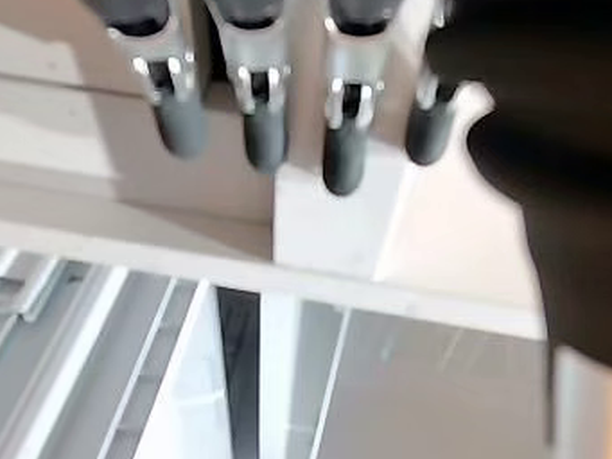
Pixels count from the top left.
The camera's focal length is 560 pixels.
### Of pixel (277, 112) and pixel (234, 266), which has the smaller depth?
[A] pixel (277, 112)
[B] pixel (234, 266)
[A]

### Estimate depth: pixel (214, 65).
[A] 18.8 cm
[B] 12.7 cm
[A]

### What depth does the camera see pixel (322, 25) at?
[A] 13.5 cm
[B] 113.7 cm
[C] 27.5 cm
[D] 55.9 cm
[A]

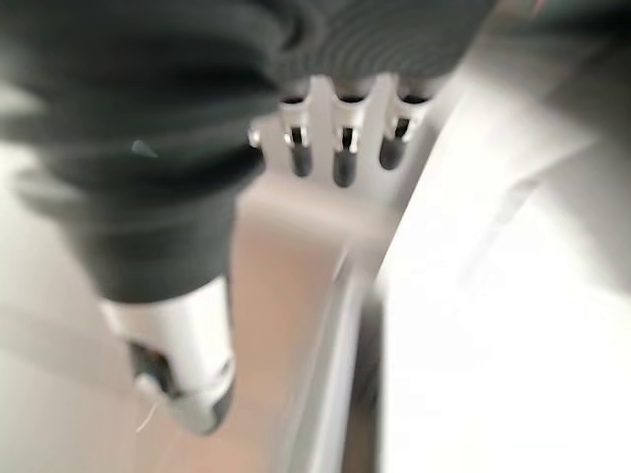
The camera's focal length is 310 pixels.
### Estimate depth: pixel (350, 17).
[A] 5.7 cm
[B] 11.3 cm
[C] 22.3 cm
[A]

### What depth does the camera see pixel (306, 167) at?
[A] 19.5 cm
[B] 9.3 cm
[A]

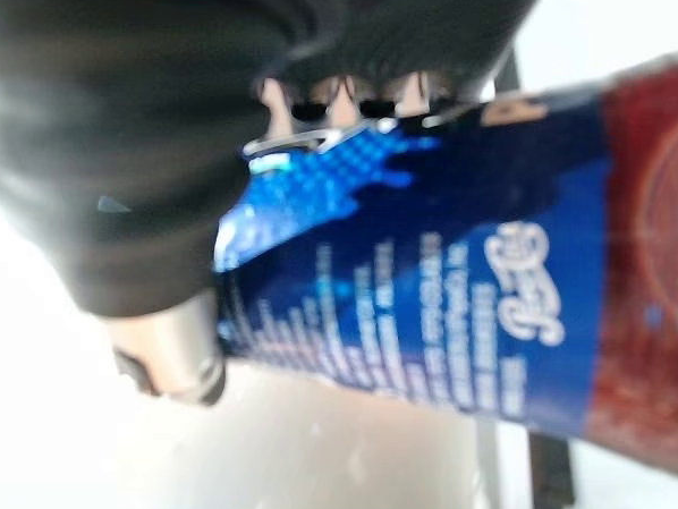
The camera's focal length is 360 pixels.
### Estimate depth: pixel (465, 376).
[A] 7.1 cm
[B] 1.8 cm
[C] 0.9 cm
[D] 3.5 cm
[A]

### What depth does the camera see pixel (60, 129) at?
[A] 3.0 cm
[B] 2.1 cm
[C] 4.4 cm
[C]

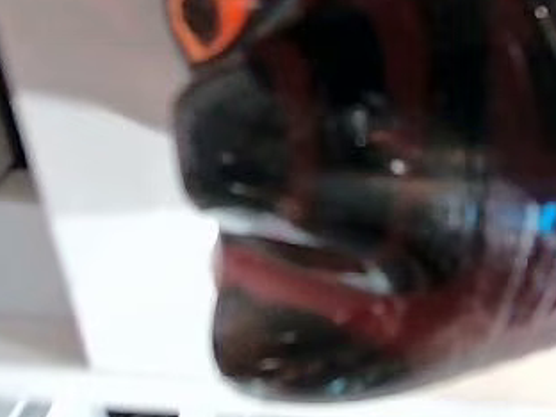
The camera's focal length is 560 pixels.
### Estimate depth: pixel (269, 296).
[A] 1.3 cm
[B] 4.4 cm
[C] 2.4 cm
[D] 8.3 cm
[D]

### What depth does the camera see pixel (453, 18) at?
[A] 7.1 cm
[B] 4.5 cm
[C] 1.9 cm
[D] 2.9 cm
[A]

